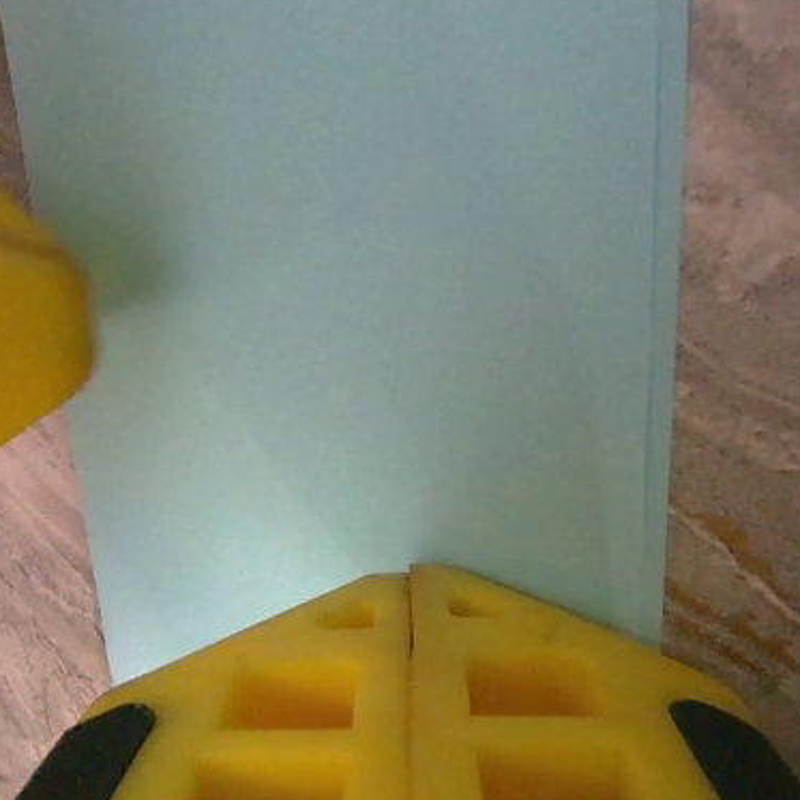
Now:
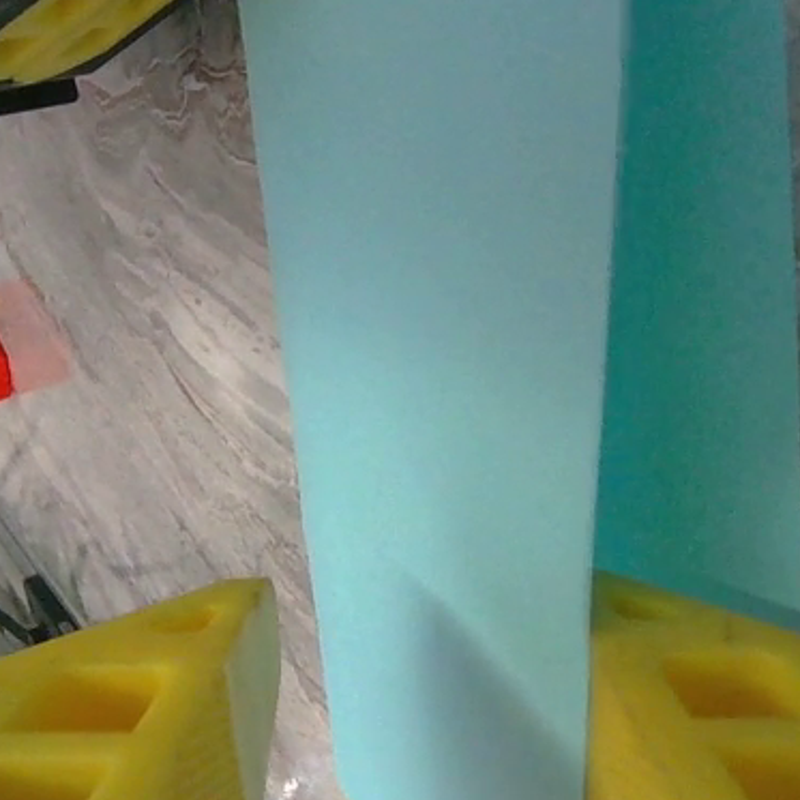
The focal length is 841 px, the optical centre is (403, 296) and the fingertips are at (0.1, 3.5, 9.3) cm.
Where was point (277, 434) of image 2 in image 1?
[74, 559]
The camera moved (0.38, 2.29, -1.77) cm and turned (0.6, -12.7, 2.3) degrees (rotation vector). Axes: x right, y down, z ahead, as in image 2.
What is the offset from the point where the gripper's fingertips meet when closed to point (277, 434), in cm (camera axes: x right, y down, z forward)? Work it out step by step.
Same point in image 1: (74, 559)
Lens distortion: small
Without the rotation = (74, 559) rotated by (-0.6, 12.7, -2.3) degrees = (284, 562)
Shift in y = 562 - 434 = 128 px
Pixels from centre = 562 - 296 = 266 px
Depth = (focal length * move down - pixels from centre * move ahead) / shift = (841 * 2.29 - 266 * (-1.77)) / 128 = (1925.89 - (-470.82)) / 128 = 2396.71 / 128 = 18.7 cm
Right of the camera = (x - centre x) * depth / focal length = (277 - 403) * 18.7 / 841 = -2.8 cm
Down from the camera = (y - centre y) * depth / focal length = (434 - 296) * 18.7 / 841 = 3.1 cm
From the fingertips = (right, down, depth) - fingertips = (-2.8, 3.1, 18.7) - (0.1, 3.5, 9.3) = (-2.9, -0.4, 9.4) cm
Between the fingers? no
